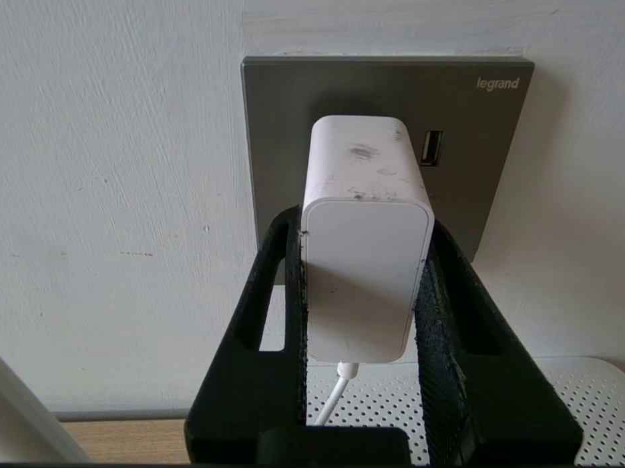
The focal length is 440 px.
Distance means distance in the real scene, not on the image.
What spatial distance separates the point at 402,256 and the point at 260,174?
6.3 centimetres

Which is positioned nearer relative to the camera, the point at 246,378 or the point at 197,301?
the point at 246,378

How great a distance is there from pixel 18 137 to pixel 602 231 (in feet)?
0.718

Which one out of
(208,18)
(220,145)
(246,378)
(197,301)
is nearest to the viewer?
(246,378)

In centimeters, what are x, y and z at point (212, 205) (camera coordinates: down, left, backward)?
(-1.1, 3.7, -16.3)

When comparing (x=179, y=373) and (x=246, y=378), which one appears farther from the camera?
(x=179, y=373)

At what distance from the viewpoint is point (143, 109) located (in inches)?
5.52

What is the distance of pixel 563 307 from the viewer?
201 millimetres

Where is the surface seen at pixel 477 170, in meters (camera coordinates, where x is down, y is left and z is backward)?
(-0.021, -0.055, -0.147)

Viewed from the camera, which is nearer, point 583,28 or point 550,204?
point 583,28

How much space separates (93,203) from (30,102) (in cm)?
3.9

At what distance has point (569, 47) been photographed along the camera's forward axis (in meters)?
0.131

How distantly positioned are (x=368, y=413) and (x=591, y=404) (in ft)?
0.338

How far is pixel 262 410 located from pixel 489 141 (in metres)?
0.112

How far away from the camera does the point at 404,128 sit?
125 mm

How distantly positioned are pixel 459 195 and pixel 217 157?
8.5cm

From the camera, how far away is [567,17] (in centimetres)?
12.5

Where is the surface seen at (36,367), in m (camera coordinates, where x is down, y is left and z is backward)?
(0.068, 0.141, -0.222)

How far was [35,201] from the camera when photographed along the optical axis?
6.34 inches

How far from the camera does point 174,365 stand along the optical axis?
22.2cm

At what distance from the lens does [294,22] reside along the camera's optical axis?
0.411 feet

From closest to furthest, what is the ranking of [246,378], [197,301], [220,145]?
[246,378] < [220,145] < [197,301]

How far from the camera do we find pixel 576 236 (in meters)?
0.175
